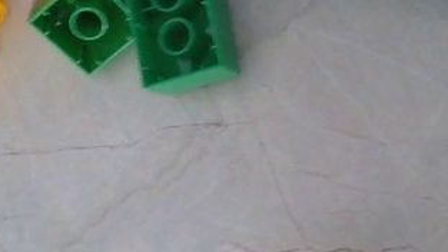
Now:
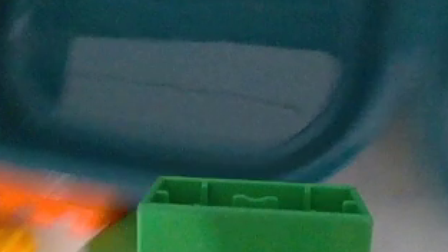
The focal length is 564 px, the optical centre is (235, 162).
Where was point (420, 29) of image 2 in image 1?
out of view
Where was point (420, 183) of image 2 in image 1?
out of view
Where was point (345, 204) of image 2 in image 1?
on the gripper
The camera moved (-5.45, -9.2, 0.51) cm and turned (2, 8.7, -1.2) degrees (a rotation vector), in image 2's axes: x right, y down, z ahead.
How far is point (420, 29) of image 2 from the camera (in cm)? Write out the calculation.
In image 1: out of view, so can't triangulate
Depth by eye ~ 18.8 cm
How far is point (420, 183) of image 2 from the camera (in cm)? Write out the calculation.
In image 1: out of view, so can't triangulate
Depth by eye ~ 19.9 cm
